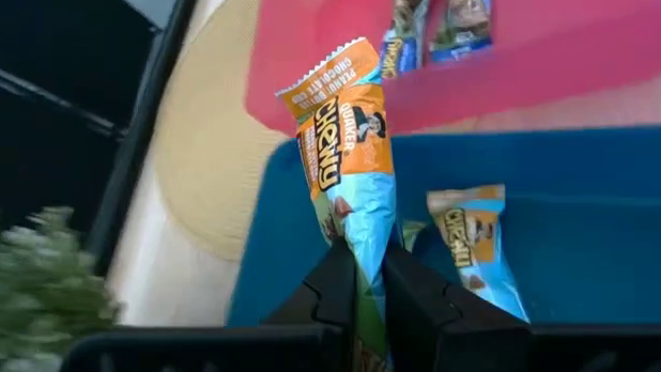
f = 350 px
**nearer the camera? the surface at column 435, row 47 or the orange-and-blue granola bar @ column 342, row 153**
The orange-and-blue granola bar @ column 342, row 153.

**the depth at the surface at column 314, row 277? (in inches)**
3.0 in.

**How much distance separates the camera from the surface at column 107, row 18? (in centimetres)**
222.8 cm.

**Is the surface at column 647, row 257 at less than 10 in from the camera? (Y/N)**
Y.

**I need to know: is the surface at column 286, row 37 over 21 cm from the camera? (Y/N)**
Y.

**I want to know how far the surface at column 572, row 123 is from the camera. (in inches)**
7.9 in.

